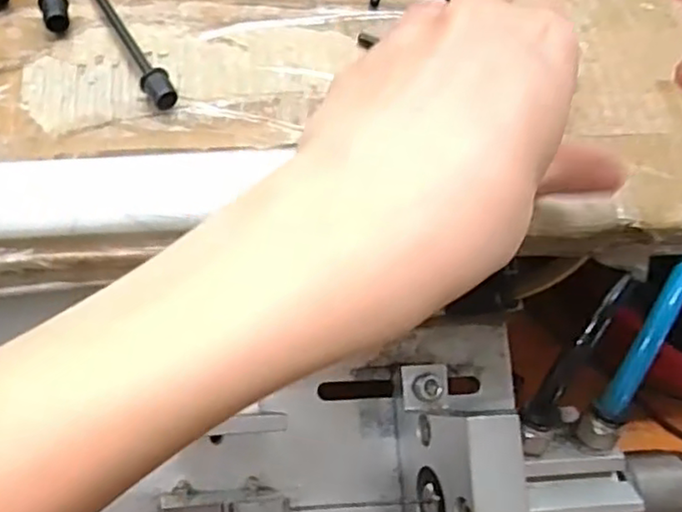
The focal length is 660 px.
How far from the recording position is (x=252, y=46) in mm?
253

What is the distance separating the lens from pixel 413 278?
138 millimetres

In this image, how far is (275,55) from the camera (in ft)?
0.828

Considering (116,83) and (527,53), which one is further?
(116,83)

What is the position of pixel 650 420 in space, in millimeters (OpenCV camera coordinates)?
(162, 88, 380)

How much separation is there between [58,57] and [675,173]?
0.756 feet

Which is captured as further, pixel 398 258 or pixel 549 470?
pixel 549 470

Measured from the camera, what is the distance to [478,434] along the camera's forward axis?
0.239 metres

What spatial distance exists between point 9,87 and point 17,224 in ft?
0.216

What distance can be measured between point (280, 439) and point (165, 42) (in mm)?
170

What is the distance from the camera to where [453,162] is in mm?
146

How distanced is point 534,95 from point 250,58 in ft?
0.395

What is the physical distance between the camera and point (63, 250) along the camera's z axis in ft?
0.647

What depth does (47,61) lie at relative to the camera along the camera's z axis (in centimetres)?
23.3

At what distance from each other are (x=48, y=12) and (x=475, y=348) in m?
0.230

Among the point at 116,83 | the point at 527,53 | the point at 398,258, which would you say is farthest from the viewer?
the point at 116,83

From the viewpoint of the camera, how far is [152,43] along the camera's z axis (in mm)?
246

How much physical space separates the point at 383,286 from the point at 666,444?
0.302 meters

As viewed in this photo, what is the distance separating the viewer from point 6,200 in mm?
192

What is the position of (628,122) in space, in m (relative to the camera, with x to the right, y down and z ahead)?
(0.105, -0.049, 0.268)

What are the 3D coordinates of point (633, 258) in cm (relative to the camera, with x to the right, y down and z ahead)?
(10.0, 0.1, 25.1)

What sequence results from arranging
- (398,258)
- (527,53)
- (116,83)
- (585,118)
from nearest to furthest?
(398,258), (527,53), (116,83), (585,118)

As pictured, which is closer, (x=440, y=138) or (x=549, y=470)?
(x=440, y=138)
